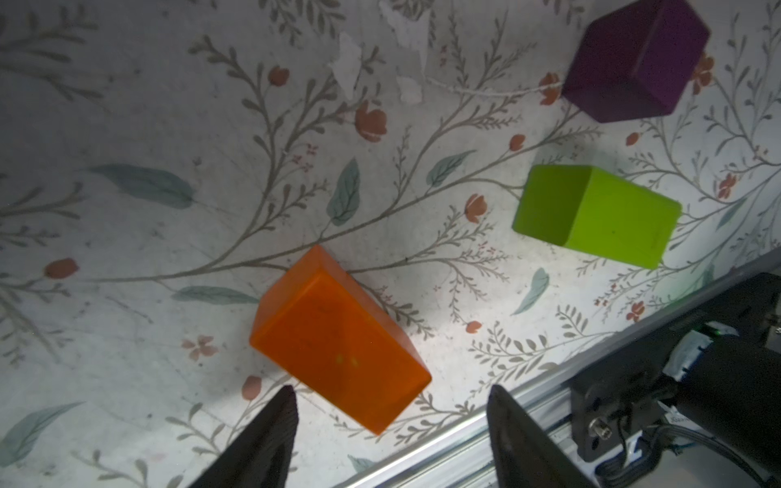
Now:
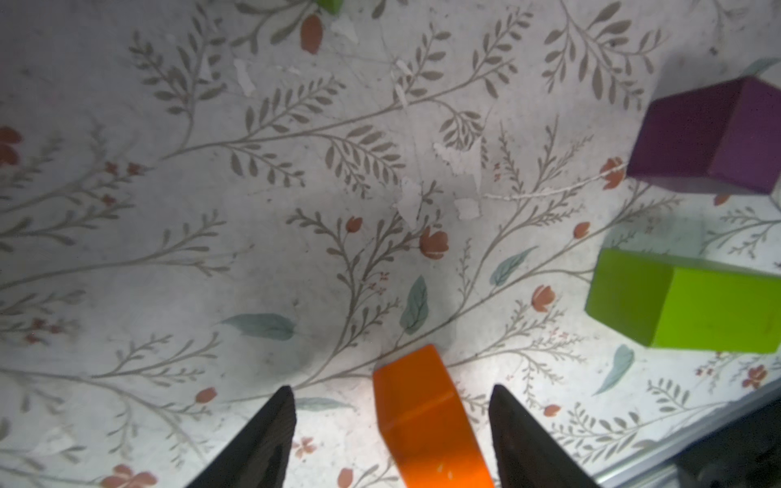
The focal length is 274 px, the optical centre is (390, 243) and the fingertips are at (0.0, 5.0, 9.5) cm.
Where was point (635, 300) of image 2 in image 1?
[556, 206]
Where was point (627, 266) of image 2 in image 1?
[553, 176]
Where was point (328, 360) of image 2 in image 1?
[237, 243]
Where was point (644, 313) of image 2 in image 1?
[562, 217]
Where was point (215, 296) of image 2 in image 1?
[79, 131]
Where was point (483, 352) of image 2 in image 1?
[413, 257]
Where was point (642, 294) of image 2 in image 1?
[563, 198]
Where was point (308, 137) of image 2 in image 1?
out of view
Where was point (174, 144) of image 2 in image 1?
out of view
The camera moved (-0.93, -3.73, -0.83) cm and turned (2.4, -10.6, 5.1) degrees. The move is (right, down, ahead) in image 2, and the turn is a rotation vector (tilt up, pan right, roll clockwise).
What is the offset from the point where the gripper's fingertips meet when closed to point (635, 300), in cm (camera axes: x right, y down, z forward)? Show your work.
Same point in image 1: (556, 206)
Lens distortion: small
Corrected for the turn = (556, 206) rotated by (-2.4, 10.6, -5.1) degrees = (629, 194)
Shift in y = 194 - 300 = -106 px
Pixels from centre = 194 - 243 = -49 px
Depth = (focal length · move down - pixels from centre · move ahead) / shift = (274 · (-3.73) - (-49) · (-0.83)) / (-106) = (-1022.02 - 40.67) / (-106) = -1062.69 / (-106) = 10.0 cm
Right of the camera ≈ 9.0 cm
Down from the camera ≈ 1.9 cm
Offset = (right, down, depth) - fingertips = (9.0, 1.9, 10.0) - (0.0, 5.0, 9.5) = (9.0, -3.1, 0.5) cm
Between the fingers? no
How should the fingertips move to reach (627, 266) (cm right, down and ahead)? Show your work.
Same point in image 1: (553, 176)
Lens distortion: small
Corrected for the turn = (553, 176) rotated by (-2.4, 10.6, -5.1) degrees = (621, 161)
Shift in y = 161 - 266 = -105 px
Pixels from centre = 161 - 243 = -82 px
Depth = (focal length · move down - pixels from centre · move ahead) / shift = (274 · (-3.73) - (-82) · (-0.83)) / (-105) = (-1022.02 - 68.06) / (-105) = -1090.08 / (-105) = 10.4 cm
Right of the camera = (x - centre x) · depth / focal length = (627 - 390) · 10.4 / 274 = 9.0 cm
Down from the camera = (y - centre y) · depth / focal length = (266 - 243) · 10.4 / 274 = 0.9 cm
Offset = (right, down, depth) - fingertips = (9.0, 0.9, 10.4) - (0.0, 5.0, 9.5) = (9.0, -4.1, 0.9) cm
Between the fingers? no
